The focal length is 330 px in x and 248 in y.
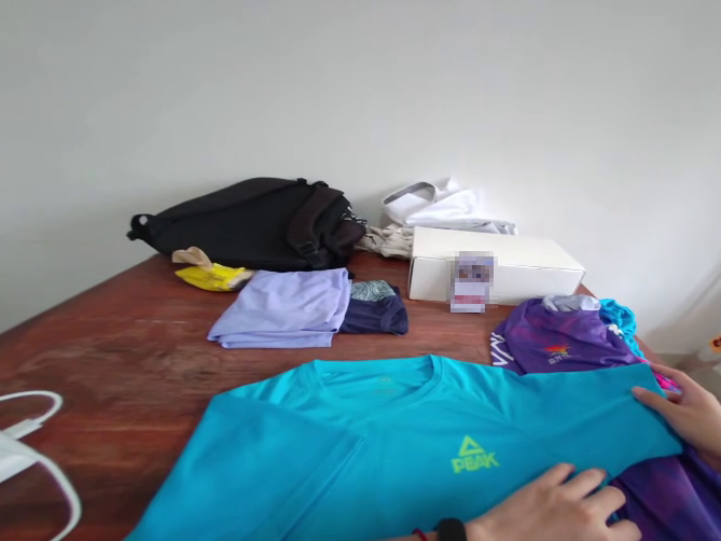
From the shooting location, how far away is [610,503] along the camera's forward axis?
220 millimetres

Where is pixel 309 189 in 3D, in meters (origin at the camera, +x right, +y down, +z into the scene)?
(-0.119, -0.271, 0.954)

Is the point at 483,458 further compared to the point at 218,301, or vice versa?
the point at 218,301

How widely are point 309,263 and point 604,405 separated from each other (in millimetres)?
582

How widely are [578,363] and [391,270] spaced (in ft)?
1.633

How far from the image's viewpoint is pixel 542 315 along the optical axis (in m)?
0.531

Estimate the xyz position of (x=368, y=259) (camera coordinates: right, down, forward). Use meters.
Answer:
(0.025, -0.036, 0.897)

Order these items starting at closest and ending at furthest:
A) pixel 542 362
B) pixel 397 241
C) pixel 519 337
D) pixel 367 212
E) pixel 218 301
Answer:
pixel 542 362 < pixel 519 337 < pixel 218 301 < pixel 397 241 < pixel 367 212

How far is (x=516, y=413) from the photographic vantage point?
37.1 cm

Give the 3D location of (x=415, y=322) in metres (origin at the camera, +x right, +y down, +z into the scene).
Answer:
(0.097, 0.124, 0.592)

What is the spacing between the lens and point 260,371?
49.3cm

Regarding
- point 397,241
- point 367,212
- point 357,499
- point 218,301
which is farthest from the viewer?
point 367,212

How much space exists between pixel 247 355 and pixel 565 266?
0.577m

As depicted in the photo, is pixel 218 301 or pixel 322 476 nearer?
pixel 322 476

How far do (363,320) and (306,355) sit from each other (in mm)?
110

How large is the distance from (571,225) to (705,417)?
977 mm

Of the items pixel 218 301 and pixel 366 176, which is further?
pixel 366 176

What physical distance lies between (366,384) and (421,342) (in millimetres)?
131

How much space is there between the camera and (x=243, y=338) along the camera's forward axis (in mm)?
548

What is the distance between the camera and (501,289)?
1.959 ft

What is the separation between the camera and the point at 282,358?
0.519 meters

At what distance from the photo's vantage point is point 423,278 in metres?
0.631

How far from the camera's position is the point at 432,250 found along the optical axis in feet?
2.051
